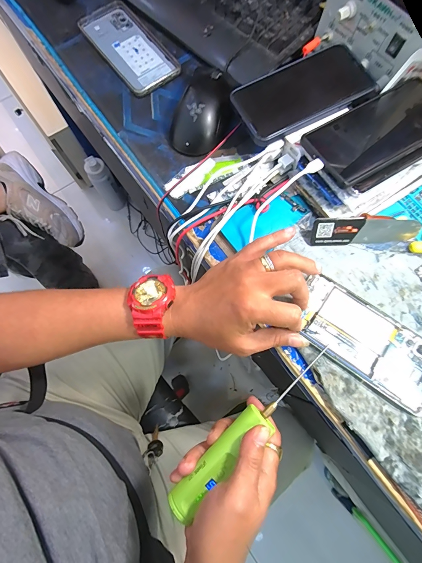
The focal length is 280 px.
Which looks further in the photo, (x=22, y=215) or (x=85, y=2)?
(x=22, y=215)

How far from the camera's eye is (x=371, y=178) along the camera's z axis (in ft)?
0.99

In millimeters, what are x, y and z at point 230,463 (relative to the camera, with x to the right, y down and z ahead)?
(19, 171, 268)

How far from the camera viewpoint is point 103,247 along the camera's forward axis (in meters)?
1.32

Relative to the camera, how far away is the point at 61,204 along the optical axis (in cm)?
71.2

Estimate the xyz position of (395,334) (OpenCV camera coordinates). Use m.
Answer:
(0.191, 0.054, 0.294)

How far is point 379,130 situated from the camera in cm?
40.3

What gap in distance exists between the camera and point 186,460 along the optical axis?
0.28 meters

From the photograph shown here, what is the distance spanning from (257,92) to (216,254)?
199 millimetres

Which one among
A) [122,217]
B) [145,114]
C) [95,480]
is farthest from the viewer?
[122,217]

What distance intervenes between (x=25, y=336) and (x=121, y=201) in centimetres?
103.2

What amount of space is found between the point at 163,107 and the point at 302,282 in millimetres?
312

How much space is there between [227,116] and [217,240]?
0.540 feet

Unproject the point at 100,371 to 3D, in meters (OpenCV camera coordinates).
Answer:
(-0.188, 0.152, 0.482)

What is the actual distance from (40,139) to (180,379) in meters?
1.28

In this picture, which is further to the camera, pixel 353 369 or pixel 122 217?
pixel 122 217

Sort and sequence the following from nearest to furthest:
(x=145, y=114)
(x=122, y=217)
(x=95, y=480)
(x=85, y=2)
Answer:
(x=95, y=480), (x=145, y=114), (x=85, y=2), (x=122, y=217)

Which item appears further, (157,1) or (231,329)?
(157,1)

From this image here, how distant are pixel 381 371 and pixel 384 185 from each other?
0.21m

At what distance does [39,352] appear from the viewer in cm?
29.5

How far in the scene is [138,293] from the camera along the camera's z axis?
0.30 metres

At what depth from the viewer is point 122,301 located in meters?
0.30

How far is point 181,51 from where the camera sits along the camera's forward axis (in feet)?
1.36
